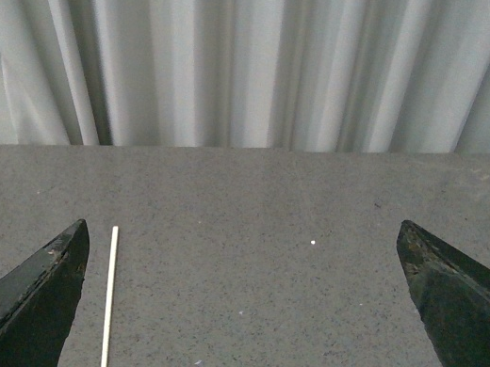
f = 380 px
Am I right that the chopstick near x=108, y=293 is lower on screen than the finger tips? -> yes
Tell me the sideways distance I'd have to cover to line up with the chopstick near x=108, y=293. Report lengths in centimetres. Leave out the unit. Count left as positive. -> +11.4
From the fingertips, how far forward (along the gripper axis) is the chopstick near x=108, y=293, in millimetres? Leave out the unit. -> 197
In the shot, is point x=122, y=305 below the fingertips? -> yes
